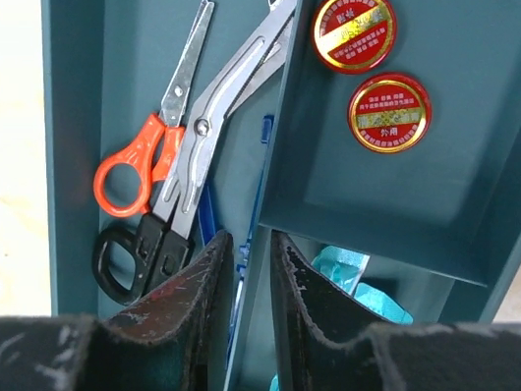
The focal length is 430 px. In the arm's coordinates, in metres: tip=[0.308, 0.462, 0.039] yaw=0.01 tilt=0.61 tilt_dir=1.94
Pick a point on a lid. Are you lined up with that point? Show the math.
Lid: at (388, 103)
Where the gripper would land if lowered vertically: (251, 238)
Error right in the image ≈ 0.042 m
Error up in the image ≈ 0.048 m
Image right, in the arm's axes = (cos(yaw), sin(yaw)) = (cos(0.01), sin(0.01)) = (1.000, 0.010)
Image up, in the arm's axes = (-sin(yaw), cos(yaw)) = (-0.010, 1.000)
Move = error right × image right + error up × image up = 0.042 × (1.000, 0.010) + 0.048 × (-0.010, 1.000) = (0.042, 0.048) m
New position = tip + move = (0.308, 0.462) + (0.042, 0.048) = (0.350, 0.510) m
Length of the move = √(0.042² + 0.048²) = 0.064 m
Lined up (within 0.02 m)? 0.064 ≥ 0.02, so no
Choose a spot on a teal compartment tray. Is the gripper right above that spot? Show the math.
Teal compartment tray: at (518, 11)
Where the gripper would land if lowered vertically: (251, 238)
Error right in the image ≈ 0.077 m
Error up in the image ≈ 0.075 m
Image right, in the arm's axes = (cos(yaw), sin(yaw)) = (cos(0.01), sin(0.01)) = (1.000, 0.010)
Image up, in the arm's axes = (-sin(yaw), cos(yaw)) = (-0.010, 1.000)
Move = error right × image right + error up × image up = 0.077 × (1.000, 0.010) + 0.075 × (-0.010, 1.000) = (0.076, 0.076) m
New position = tip + move = (0.308, 0.462) + (0.076, 0.076) = (0.384, 0.538) m
Length of the move = √(0.076² + 0.076²) = 0.107 m
Lined up (within 0.02 m)? 0.107 ≥ 0.02, so no
